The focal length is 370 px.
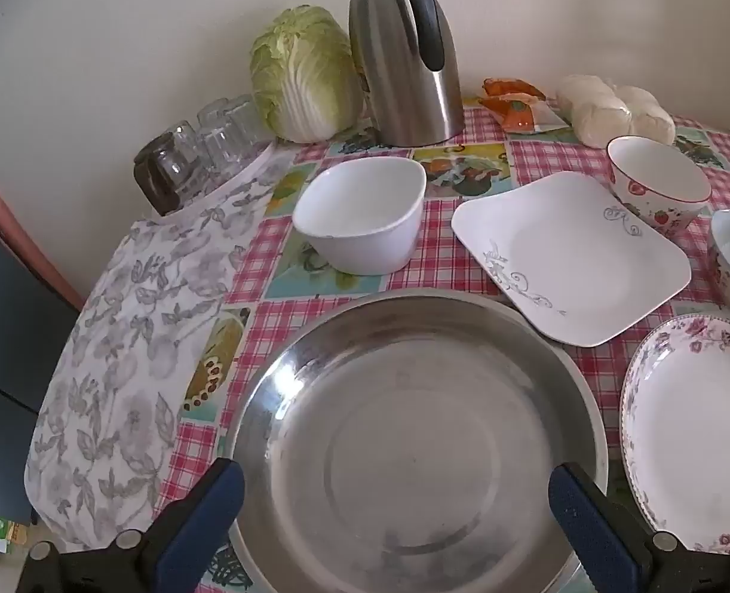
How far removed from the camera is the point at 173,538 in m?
0.059

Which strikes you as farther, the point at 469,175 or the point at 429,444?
the point at 469,175

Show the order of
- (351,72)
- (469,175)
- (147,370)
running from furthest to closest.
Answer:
(351,72) → (469,175) → (147,370)

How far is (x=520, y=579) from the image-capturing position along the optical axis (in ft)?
0.446

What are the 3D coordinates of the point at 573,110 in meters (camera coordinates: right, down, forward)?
(0.243, -0.239, 0.354)

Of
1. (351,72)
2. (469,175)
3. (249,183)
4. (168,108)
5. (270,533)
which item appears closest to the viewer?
(270,533)

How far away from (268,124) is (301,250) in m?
0.252

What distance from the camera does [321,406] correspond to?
0.246 m

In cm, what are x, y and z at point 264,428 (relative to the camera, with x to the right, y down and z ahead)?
(-6.9, 8.7, 23.1)

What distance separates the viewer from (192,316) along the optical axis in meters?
0.355

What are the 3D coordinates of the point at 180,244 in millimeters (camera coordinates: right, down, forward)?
(-254, -79, 458)

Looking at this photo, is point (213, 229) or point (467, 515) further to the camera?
point (213, 229)

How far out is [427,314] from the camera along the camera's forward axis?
0.249 meters

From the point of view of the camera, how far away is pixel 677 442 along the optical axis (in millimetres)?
155

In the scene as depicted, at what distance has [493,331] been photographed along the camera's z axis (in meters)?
0.228

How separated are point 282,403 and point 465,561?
0.518ft

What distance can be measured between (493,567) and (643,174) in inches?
15.28

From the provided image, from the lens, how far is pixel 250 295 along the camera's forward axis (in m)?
0.346

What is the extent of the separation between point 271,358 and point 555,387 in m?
0.188

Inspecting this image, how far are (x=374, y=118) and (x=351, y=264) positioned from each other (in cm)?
25.7

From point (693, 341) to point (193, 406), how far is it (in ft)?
1.320

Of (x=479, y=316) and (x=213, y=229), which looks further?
(x=213, y=229)

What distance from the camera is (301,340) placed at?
9.91 inches
